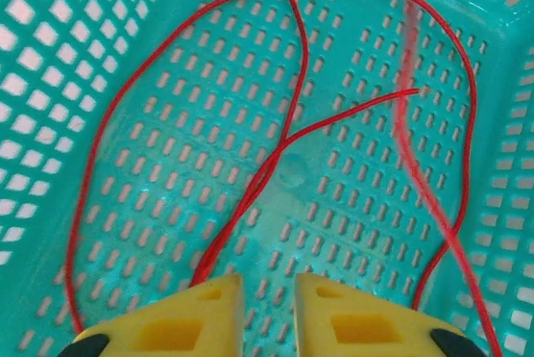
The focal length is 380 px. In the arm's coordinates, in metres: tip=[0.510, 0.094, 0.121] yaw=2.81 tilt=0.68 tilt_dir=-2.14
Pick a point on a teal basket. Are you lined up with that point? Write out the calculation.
Teal basket: at (64, 4)
Spot straight below the gripper: (231, 264)
Error right in the image ≈ -0.068 m
Error up in the image ≈ 0.096 m
Image right, in the arm's axes = (cos(yaw), sin(yaw)) = (cos(2.81), sin(2.81)) = (-0.946, 0.326)
Image up, in the arm's axes = (-sin(yaw), cos(yaw)) = (-0.326, -0.946)
Move = error right × image right + error up × image up = -0.068 × (-0.946, 0.326) + 0.096 × (-0.326, -0.946) = (0.033, -0.113) m
Goal = tip + move = (0.510, 0.094) + (0.033, -0.113) = (0.543, -0.019) m
Distance to move = √(0.033² + (-0.113)²) = 0.118 m
Lined up (within 0.02 m)? 0.118 ≥ 0.02, so no
